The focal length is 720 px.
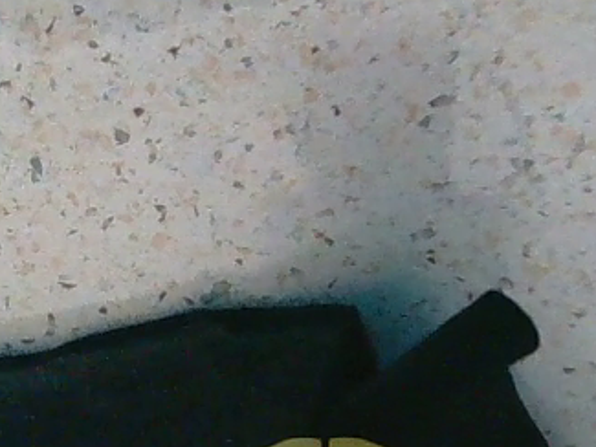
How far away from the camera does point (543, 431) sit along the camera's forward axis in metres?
0.152

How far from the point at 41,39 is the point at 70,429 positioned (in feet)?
0.276

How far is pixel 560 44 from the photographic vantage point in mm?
137

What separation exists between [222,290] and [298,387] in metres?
0.026

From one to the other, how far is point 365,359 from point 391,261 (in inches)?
0.85

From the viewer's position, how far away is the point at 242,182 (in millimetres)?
149

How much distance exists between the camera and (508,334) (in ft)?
0.454

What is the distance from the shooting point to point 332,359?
146 millimetres

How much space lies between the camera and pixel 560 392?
0.491 feet

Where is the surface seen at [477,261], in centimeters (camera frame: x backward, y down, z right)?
(-14.7, 0.8, 3.7)

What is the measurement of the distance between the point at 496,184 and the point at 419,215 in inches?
0.65

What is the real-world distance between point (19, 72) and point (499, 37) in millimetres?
98

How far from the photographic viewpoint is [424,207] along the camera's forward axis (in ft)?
0.478

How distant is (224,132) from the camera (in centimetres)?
14.8

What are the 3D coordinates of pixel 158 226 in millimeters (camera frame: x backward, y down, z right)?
(-153, 1, -29)

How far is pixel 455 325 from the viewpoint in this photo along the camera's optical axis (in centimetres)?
14.1

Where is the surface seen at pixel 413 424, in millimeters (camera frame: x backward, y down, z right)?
(-138, 39, 22)
